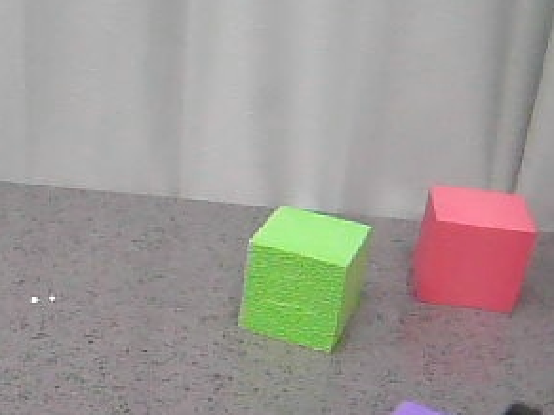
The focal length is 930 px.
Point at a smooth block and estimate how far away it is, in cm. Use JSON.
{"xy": [478, 233], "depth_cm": 58.8}
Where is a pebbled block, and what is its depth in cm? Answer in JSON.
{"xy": [305, 271], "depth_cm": 53.8}
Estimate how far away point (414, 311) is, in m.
0.609
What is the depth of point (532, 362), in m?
0.563
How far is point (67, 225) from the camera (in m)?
0.685
